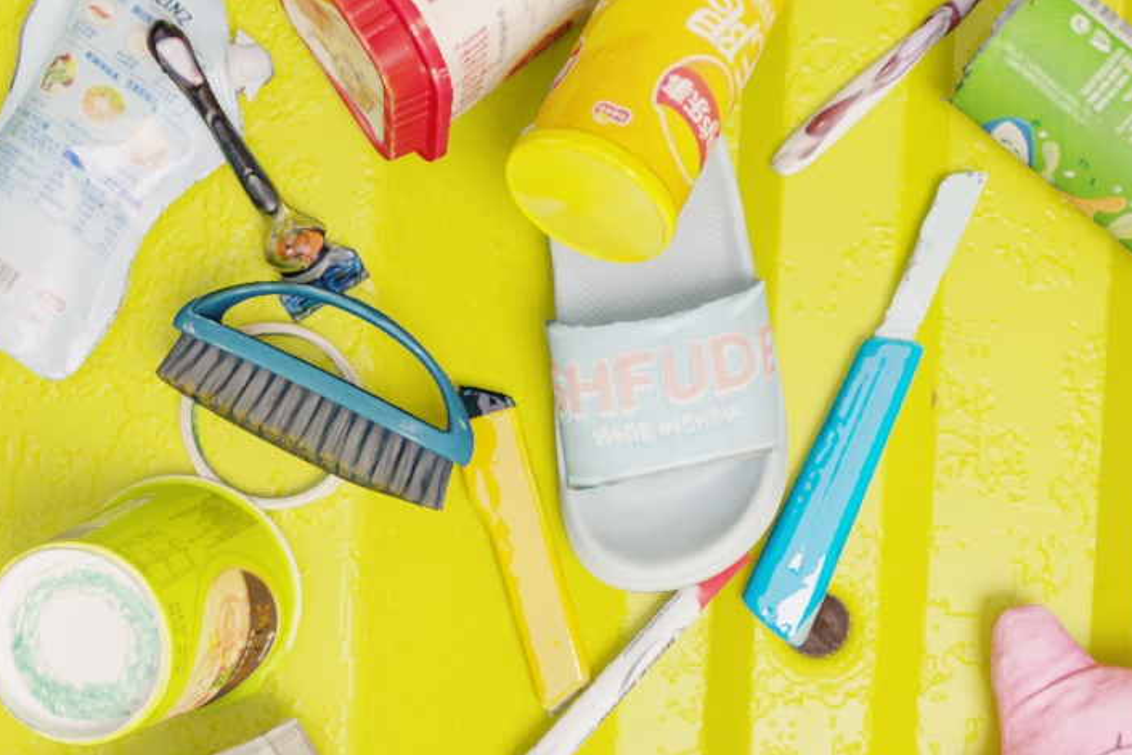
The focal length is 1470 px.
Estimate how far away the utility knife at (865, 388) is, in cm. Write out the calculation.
Edges: (960, 171), (770, 630)
Actual span parallel to the image plane ≈ 22.1 cm
Span in the image = sqrt((960 - 770)^2 + (630 - 171)^2) = 497 px
Distance from the camera = focal length * actual span / span in the image = 1470 * 22.1 / 497 = 65.4 cm
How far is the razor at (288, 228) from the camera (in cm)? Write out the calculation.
Edges: (163, 19), (317, 310)
Actual span parallel to the image plane ≈ 14.7 cm
Span in the image = sqrt((317 - 163)^2 + (310 - 19)^2) = 329 px
Distance from the camera = focal length * actual span / span in the image = 1470 * 14.7 / 329 = 65.7 cm
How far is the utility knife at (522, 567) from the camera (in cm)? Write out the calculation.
Edges: (468, 385), (560, 707)
Actual span parallel to the image plane ≈ 15.2 cm
Span in the image = sqrt((560 - 468)^2 + (707 - 385)^2) = 335 px
Distance from the camera = focal length * actual span / span in the image = 1470 * 15.2 / 335 = 66.7 cm
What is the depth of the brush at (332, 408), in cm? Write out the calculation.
Edges: (181, 307), (473, 454)
Actual span parallel to the image plane ≈ 14.2 cm
Span in the image = sqrt((473 - 181)^2 + (454 - 307)^2) = 327 px
Distance from the camera = focal length * actual span / span in the image = 1470 * 14.2 / 327 = 63.8 cm
